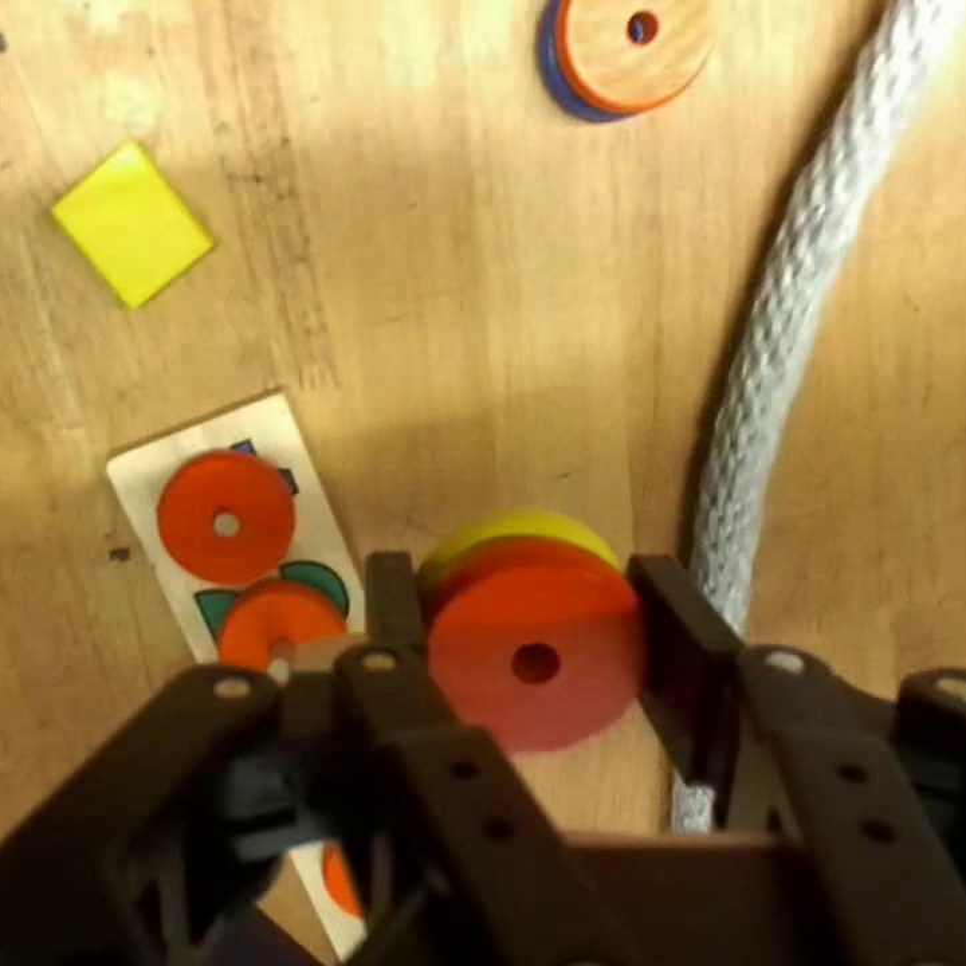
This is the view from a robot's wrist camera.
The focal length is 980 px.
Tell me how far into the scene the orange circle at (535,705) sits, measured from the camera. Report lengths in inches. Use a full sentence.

Measured from the camera, the orange circle at (535,705) is 5.9 in away.

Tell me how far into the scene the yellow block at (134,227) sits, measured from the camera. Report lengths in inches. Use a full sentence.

Measured from the camera, the yellow block at (134,227) is 10.0 in away.

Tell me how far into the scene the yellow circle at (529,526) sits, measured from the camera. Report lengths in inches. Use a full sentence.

Measured from the camera, the yellow circle at (529,526) is 6.3 in away.

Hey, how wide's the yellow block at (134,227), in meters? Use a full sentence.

The estimated width of the yellow block at (134,227) is 0.033 m.

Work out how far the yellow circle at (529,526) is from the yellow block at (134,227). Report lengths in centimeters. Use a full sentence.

The yellow circle at (529,526) and the yellow block at (134,227) are 14.5 cm apart.

